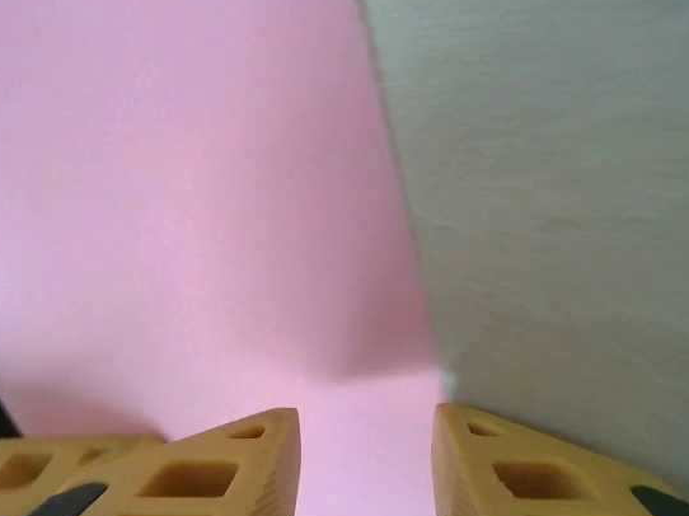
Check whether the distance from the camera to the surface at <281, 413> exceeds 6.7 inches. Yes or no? No.
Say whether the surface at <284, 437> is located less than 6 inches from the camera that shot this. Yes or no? Yes.
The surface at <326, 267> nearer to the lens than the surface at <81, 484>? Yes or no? No.
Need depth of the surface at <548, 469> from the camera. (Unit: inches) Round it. 3 inches.
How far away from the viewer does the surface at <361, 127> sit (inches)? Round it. 3 inches.
